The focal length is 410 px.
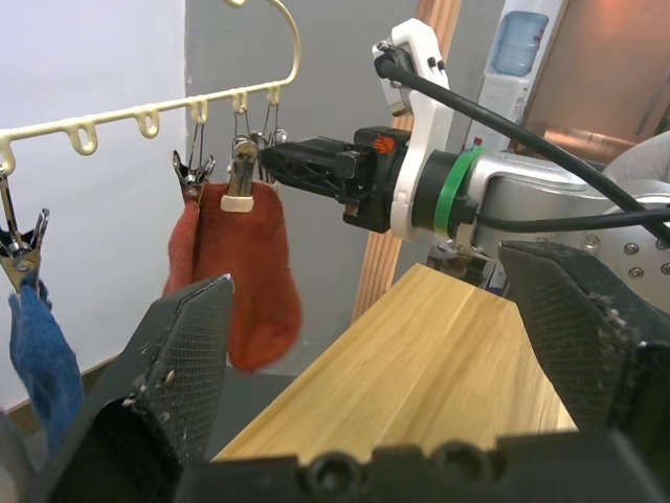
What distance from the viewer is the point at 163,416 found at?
0.213 ft

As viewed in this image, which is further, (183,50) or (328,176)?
(183,50)

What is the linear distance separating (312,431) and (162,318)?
282 mm

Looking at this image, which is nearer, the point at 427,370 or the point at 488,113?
the point at 488,113

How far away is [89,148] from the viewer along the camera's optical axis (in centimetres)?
19.3

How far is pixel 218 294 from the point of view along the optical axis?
10.1 centimetres

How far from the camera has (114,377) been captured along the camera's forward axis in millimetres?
64

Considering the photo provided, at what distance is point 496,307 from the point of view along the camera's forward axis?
1.830 feet

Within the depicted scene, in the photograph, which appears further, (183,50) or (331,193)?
(183,50)

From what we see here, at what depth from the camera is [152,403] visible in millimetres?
62

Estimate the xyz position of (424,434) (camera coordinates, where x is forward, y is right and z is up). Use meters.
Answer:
(0.343, 0.073, -0.153)

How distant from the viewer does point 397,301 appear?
518 millimetres

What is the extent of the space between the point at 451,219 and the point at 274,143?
0.115 metres

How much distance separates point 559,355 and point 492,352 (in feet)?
1.363

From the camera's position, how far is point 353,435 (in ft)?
1.082

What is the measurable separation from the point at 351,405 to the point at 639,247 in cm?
25.6

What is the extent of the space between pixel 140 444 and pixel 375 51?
0.195 m

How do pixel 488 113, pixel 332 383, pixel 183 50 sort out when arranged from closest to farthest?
1. pixel 488 113
2. pixel 332 383
3. pixel 183 50

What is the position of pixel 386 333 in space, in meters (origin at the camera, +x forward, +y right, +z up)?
(0.457, 0.056, -0.092)

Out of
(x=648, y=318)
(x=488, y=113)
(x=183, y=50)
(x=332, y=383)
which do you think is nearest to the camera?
(x=648, y=318)

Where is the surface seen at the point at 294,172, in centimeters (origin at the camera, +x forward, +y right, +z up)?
(23.5, -2.3, 4.4)

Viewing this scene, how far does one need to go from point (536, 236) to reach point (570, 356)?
12.8 centimetres

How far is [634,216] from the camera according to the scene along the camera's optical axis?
0.507ft
